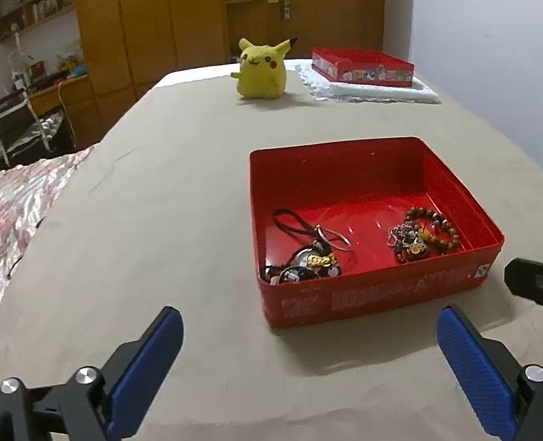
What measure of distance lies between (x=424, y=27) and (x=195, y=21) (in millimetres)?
1551

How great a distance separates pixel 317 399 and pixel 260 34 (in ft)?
8.096

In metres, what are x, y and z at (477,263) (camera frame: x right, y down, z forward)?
(0.201, 0.044, 0.262)

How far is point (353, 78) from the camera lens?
2.464 feet

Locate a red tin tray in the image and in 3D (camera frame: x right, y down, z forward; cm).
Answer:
(377, 161), at (15.4, -8.7, 43.8)

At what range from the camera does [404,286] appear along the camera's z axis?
0.873 feet

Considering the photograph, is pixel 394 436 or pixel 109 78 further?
pixel 109 78

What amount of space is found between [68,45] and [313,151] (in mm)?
3101

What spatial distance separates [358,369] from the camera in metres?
0.245

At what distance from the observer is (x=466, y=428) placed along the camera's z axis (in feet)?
0.595

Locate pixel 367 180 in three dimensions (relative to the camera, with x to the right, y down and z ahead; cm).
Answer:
(14.1, -5.8, 44.6)

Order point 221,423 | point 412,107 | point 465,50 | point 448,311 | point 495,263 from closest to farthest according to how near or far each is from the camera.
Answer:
point 448,311, point 221,423, point 495,263, point 412,107, point 465,50

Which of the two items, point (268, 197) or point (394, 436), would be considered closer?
point (394, 436)

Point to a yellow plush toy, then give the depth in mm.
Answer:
[261,71], 699 mm

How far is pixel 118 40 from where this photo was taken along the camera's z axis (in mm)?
1801

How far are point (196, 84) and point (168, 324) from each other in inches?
39.59

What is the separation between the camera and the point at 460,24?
4.142ft

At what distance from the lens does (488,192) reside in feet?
1.359

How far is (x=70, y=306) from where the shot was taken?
0.318 meters

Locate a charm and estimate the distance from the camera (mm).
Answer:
(416, 250), 324 mm
